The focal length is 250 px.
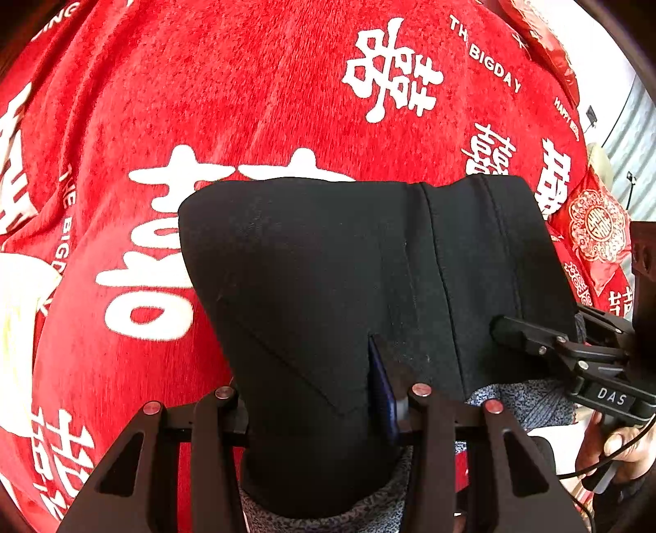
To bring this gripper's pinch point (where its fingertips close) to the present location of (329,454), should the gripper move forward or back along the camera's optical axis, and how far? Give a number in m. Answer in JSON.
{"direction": "back", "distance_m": 0.048}

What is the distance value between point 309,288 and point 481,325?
0.356ft

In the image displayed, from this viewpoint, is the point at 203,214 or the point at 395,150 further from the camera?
the point at 395,150

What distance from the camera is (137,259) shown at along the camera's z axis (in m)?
0.263

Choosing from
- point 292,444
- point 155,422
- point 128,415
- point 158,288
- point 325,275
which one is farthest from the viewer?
point 158,288

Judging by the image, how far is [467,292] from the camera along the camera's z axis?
0.138 m

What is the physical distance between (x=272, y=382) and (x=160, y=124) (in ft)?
1.197

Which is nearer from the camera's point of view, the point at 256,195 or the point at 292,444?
the point at 292,444

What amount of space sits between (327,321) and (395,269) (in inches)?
2.11

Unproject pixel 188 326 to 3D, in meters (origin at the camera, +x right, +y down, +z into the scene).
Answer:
(-0.134, 0.047, 0.225)

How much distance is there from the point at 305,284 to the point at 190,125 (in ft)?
1.025

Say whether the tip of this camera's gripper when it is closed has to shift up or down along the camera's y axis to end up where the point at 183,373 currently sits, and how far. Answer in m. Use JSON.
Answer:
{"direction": "down", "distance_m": 0.052}

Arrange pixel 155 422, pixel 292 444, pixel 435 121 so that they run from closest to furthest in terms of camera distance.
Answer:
pixel 155 422, pixel 292 444, pixel 435 121

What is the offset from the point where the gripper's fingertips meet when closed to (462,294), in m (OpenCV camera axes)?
(0.086, -0.026, 0.007)

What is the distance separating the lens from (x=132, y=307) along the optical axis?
8.75 inches

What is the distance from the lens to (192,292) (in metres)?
0.251

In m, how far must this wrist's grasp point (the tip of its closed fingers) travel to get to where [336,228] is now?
0.065

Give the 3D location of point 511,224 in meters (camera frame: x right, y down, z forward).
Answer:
(0.134, -0.039, 0.140)

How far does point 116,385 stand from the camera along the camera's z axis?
0.558 feet

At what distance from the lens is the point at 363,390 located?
0.102 metres

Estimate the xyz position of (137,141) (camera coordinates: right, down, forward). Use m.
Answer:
(-0.268, -0.201, 0.251)

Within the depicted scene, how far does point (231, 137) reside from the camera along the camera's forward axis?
294mm

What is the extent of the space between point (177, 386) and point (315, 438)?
170 millimetres

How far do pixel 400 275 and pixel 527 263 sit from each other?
0.099 m

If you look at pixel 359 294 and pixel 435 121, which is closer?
pixel 359 294

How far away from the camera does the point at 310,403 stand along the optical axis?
0.093 meters

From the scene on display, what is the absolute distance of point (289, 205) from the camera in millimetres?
139
